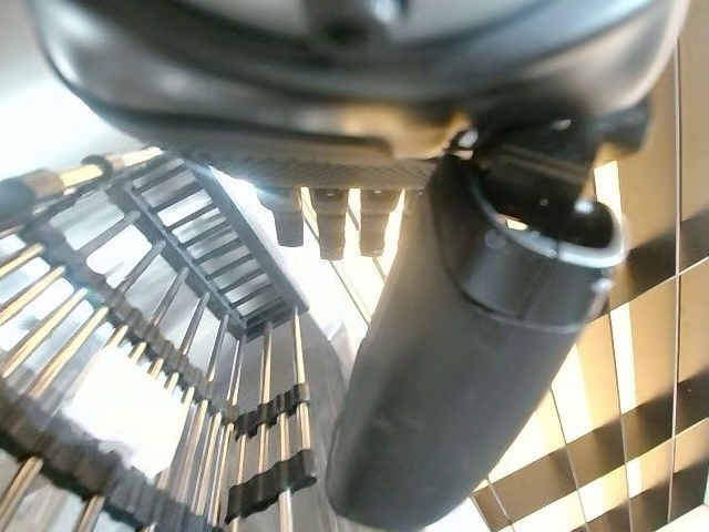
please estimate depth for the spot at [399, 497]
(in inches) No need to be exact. That's 3 inches.
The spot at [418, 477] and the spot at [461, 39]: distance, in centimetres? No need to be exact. Just about 8 centimetres.
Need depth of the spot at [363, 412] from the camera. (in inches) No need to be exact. Roughly 3 inches from the viewpoint.
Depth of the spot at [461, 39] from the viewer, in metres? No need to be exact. Looks like 0.04 metres.
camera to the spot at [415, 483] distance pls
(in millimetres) 72 millimetres, roughly.
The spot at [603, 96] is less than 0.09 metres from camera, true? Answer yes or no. Yes.
